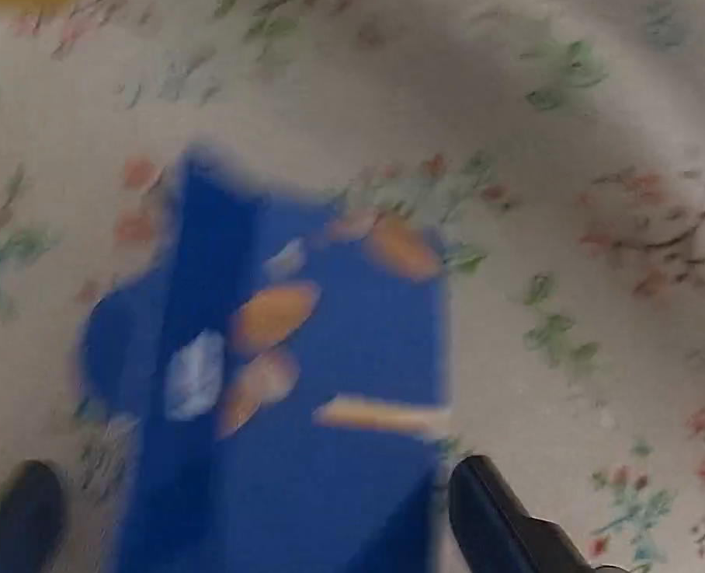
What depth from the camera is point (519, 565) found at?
7.6 cm

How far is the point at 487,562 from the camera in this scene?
0.293ft

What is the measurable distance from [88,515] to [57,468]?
0.014m

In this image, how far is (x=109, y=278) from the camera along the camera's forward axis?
121mm

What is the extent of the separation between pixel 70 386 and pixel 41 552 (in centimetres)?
4.4

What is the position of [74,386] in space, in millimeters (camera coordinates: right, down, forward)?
(-69, 25, 107)

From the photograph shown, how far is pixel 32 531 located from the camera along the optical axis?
7.4 cm

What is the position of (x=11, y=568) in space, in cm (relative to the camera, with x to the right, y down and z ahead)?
(-6.1, 5.4, 6.4)

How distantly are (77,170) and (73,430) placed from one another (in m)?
0.080

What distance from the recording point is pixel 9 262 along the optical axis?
0.370 feet

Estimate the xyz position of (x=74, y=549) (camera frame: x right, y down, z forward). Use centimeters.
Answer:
(-6.3, 6.3, 9.0)

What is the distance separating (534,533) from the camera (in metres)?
0.081

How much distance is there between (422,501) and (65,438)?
0.296ft

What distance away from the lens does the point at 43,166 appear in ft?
0.420

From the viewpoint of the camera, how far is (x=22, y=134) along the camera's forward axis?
130mm

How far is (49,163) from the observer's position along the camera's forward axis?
5.08 inches
